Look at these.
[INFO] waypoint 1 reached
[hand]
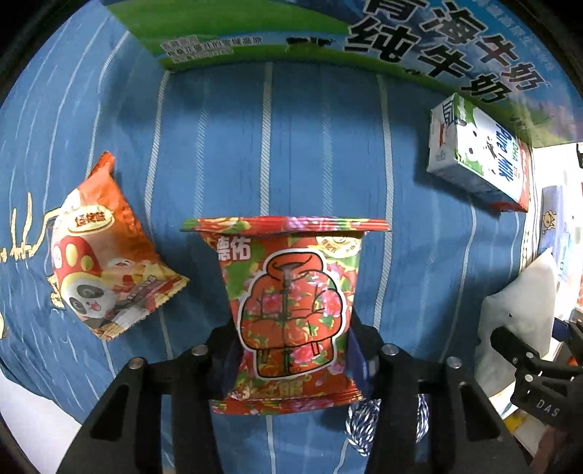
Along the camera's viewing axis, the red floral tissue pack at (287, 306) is 83 millimeters out.
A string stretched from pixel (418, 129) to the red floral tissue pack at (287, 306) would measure 136 millimeters.
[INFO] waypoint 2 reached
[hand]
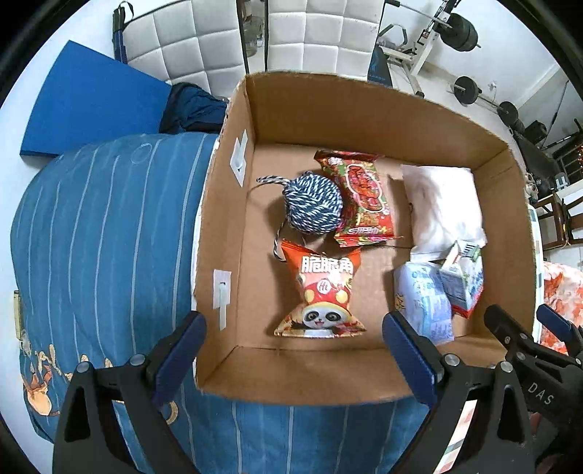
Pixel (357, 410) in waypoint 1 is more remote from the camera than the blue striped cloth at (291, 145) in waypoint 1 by 22 millimeters.
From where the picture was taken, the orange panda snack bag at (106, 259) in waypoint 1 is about 104 millimeters away.
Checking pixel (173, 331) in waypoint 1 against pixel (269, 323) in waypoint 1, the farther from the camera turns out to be pixel (173, 331) in waypoint 1.
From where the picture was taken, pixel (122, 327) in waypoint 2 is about 230 millimeters away.
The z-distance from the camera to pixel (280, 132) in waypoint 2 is 234 millimeters.
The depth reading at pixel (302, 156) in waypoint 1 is 115 millimeters.
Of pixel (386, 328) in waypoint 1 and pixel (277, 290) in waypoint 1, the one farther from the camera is pixel (386, 328) in waypoint 1.
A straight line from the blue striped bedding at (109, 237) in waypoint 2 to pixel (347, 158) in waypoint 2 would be 336 millimeters long.
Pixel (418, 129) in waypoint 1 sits 116 millimeters from the camera.
